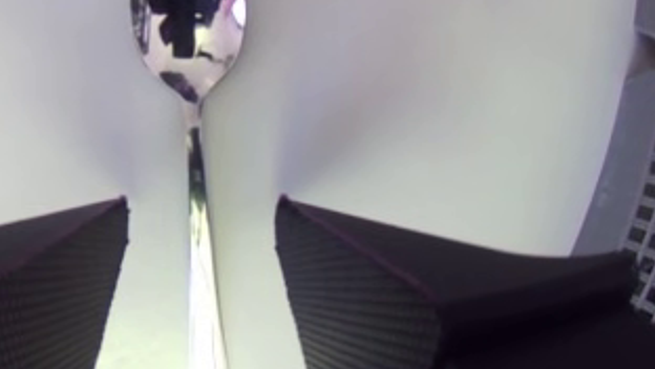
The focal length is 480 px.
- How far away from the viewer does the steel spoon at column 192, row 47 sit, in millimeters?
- 119 millimeters
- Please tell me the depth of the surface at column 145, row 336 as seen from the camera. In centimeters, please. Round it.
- 13 centimeters
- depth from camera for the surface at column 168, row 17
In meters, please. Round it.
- 0.12 meters
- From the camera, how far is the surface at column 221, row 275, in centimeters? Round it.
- 13 centimeters
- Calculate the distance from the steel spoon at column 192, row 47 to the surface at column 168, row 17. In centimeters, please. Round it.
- 1 centimeter
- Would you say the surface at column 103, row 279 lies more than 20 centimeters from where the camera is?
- No
